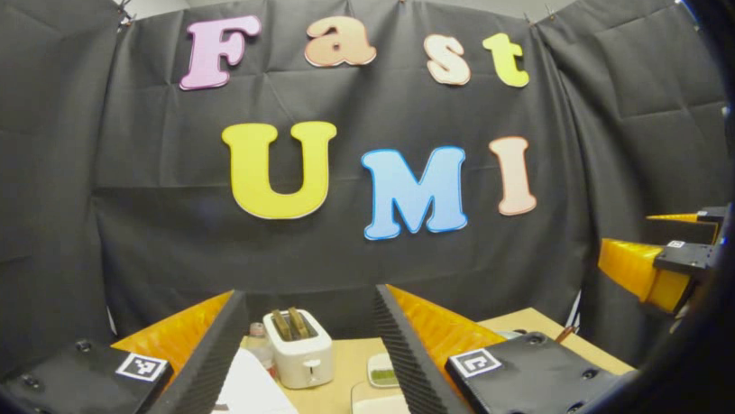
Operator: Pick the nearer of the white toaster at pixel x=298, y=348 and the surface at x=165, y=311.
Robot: The white toaster at pixel x=298, y=348.
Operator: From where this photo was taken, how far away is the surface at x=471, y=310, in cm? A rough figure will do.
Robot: 101 cm.
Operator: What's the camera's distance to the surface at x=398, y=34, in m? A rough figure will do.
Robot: 0.92 m.
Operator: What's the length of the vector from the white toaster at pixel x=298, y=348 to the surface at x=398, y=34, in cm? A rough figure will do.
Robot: 119 cm.
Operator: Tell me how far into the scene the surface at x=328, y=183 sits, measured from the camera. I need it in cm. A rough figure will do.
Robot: 90 cm.
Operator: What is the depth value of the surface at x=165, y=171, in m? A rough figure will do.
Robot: 0.78 m.
